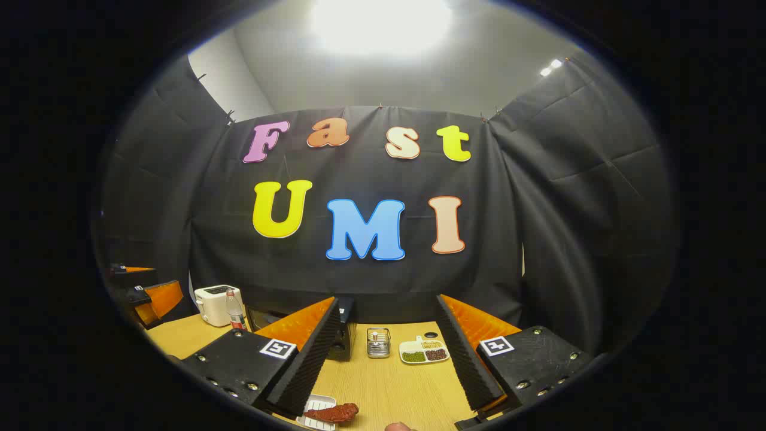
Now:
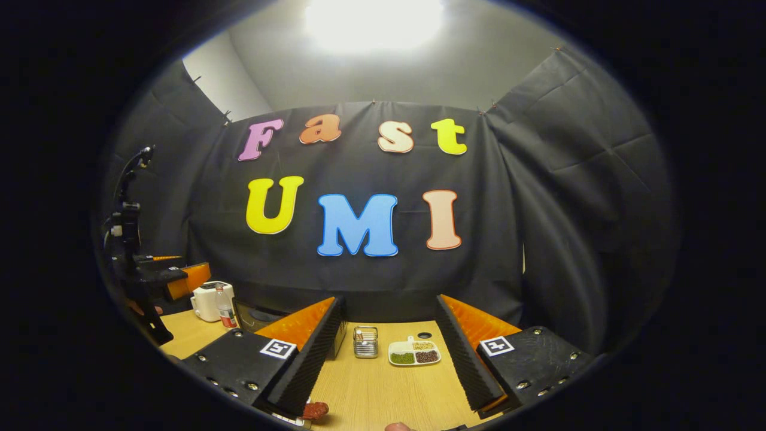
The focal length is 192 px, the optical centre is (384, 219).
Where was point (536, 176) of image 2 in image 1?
[537, 184]
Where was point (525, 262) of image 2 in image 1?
[524, 265]
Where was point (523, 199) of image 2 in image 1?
[524, 206]
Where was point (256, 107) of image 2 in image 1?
[260, 108]
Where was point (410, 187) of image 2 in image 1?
[416, 192]
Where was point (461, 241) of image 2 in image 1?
[464, 245]
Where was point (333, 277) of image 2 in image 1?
[340, 280]
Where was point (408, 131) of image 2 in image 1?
[414, 138]
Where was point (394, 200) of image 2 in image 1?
[401, 205]
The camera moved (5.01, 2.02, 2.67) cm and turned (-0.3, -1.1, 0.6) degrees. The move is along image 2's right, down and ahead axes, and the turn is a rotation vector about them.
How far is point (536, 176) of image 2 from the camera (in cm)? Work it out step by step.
Same point in image 1: (537, 184)
Lens distortion: too large to triangulate
Estimated depth ≈ 61.4 cm
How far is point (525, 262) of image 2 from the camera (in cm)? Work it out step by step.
Same point in image 1: (524, 265)
Lens distortion: too large to triangulate
Estimated depth ≈ 65.2 cm
